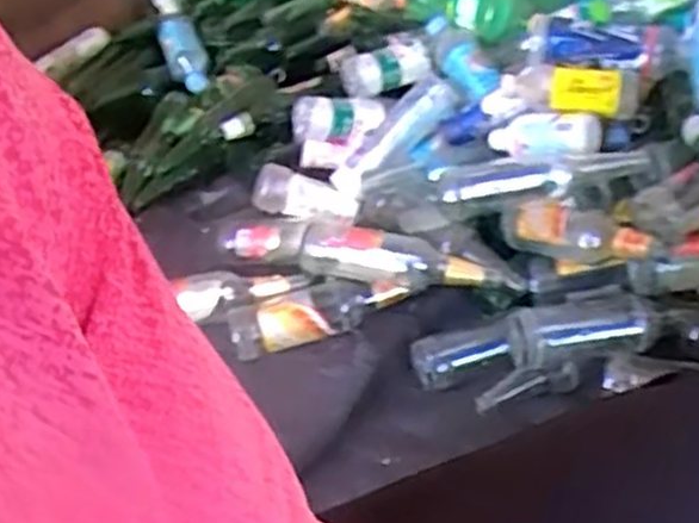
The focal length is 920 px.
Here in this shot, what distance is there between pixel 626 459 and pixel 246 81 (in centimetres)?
123.4

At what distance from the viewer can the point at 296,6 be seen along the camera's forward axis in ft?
5.161

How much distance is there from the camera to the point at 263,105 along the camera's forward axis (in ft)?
4.867

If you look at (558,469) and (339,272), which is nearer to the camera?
(558,469)

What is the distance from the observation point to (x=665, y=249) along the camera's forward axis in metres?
1.016

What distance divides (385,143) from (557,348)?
40.5 cm

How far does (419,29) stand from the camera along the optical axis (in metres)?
1.404

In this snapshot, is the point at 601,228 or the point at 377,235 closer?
the point at 601,228

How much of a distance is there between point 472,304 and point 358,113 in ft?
1.151

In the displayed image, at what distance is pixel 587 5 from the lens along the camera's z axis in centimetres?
120.9

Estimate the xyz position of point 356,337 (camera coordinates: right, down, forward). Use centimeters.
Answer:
(0.9, 9.9, 120.0)

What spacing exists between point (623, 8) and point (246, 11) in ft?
2.353

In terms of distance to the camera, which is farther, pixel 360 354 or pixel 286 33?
pixel 286 33

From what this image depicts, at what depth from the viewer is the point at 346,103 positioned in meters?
1.357

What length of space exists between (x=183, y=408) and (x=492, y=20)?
1.094 metres

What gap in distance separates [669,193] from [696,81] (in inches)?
5.50

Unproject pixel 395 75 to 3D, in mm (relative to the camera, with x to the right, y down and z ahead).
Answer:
(68, -274, 1352)

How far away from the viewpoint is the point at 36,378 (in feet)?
0.808

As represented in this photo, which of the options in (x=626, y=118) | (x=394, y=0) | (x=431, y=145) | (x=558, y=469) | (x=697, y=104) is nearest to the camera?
(x=558, y=469)

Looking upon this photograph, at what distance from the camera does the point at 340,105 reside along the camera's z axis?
53.04 inches

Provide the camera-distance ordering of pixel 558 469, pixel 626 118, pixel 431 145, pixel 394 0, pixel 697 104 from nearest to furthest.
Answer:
pixel 558 469 → pixel 697 104 → pixel 626 118 → pixel 431 145 → pixel 394 0

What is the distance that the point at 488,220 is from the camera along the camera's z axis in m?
1.201

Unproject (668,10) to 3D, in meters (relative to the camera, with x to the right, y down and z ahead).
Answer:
(0.405, -0.320, 1.145)
